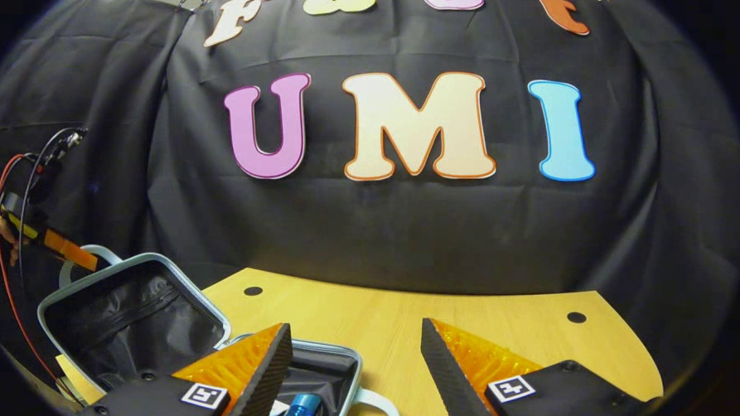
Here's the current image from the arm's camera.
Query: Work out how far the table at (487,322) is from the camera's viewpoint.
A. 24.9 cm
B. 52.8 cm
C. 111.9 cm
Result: B
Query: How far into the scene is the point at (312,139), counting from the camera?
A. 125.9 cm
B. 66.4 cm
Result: B
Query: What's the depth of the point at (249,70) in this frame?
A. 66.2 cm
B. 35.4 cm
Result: A
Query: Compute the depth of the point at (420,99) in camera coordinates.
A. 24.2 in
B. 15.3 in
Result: A
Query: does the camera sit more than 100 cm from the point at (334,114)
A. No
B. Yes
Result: A
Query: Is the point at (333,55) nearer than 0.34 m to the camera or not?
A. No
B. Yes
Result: A
